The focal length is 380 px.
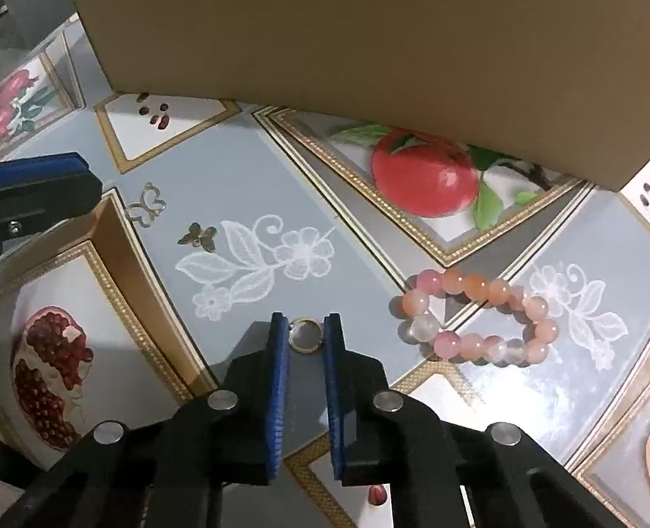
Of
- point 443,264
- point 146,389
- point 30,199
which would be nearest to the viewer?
point 30,199

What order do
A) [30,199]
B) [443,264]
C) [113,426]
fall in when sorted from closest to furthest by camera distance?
[113,426] < [30,199] < [443,264]

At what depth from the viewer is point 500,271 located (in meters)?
0.133

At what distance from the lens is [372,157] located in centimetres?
15.1

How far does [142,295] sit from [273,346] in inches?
2.39

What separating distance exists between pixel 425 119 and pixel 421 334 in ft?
0.298

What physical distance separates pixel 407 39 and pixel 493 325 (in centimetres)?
10.6

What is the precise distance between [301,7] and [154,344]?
0.128 meters

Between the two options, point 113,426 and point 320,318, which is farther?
point 320,318

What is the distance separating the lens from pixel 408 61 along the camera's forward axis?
0.122m

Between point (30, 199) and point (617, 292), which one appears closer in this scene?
point (30, 199)

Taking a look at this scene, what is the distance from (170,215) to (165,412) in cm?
7.4

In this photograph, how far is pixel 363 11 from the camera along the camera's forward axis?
0.347ft

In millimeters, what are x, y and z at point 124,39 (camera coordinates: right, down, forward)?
(-91, -101, 131)

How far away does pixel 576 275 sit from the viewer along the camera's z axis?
0.133 metres

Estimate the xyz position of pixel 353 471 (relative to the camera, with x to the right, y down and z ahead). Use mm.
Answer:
(6, 40, 65)

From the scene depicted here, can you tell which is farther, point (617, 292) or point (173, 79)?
point (173, 79)

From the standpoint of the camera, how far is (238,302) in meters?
0.125

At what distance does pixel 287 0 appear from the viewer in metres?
0.106

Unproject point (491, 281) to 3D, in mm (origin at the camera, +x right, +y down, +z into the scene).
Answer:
(58, 7, 123)

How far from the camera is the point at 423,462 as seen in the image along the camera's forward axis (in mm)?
59

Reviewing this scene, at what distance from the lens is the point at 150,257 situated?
130 millimetres
